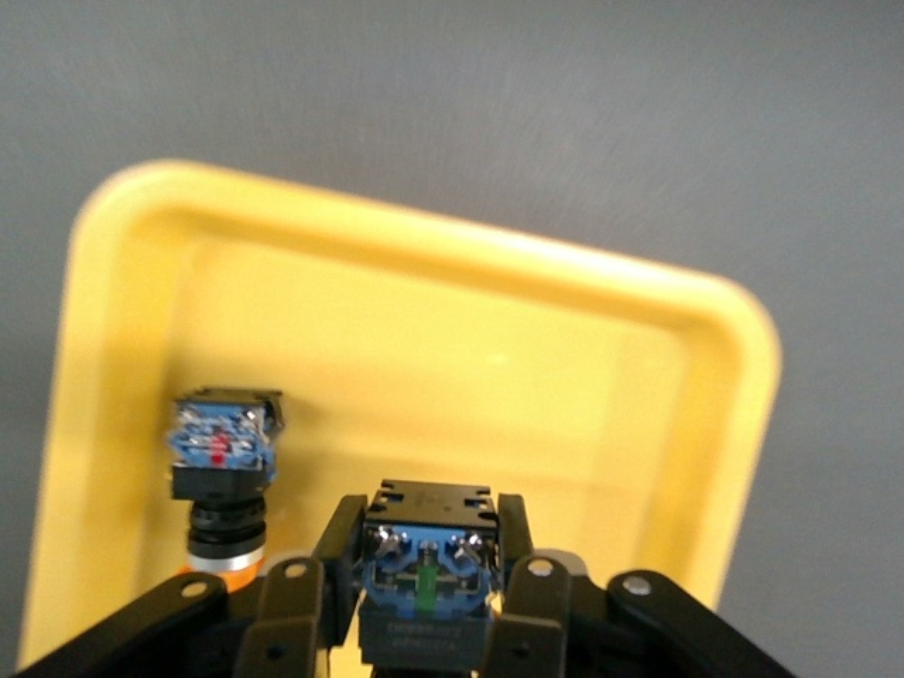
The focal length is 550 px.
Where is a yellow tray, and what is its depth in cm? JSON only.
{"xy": [598, 384], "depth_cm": 23.9}
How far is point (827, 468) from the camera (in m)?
0.253
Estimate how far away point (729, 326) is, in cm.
21.3
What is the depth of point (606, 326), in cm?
23.6
